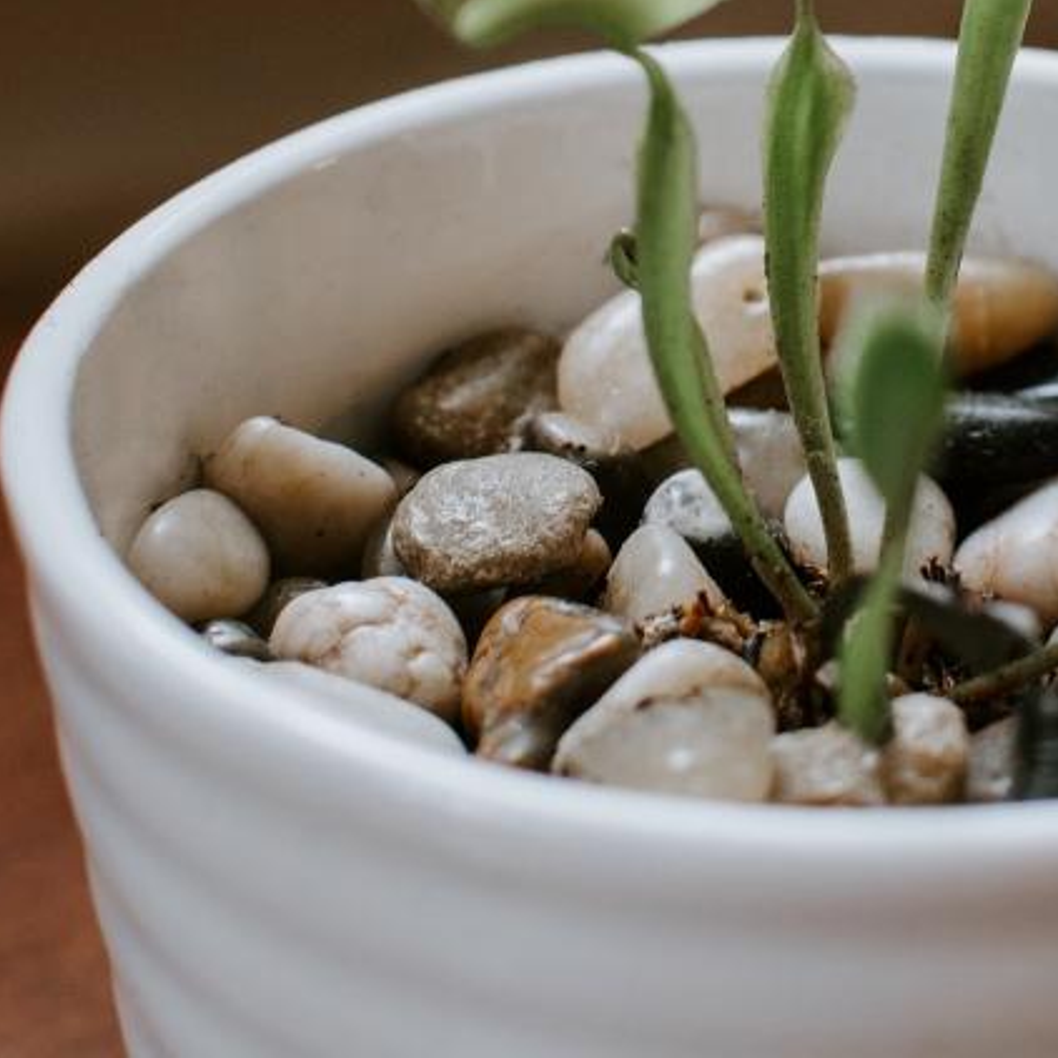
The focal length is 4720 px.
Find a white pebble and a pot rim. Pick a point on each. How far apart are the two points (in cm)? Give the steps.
White pebble: pixel (678, 728), depth ≈ 28.2 cm
Pot rim: pixel (778, 831), depth ≈ 25.3 cm
Difference in the image plane ≈ 0.6 cm
Depth difference = 28.2 − 25.3 = 2.9 cm
Distance = √(difference in the image plane² + depth difference²) = √(0.6² + 2.9²) = 3.0 cm
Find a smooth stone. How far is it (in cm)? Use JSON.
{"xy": [974, 302], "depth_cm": 33.7}
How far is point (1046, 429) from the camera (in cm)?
33.0
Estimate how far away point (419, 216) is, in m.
0.332
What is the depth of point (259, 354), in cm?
32.4
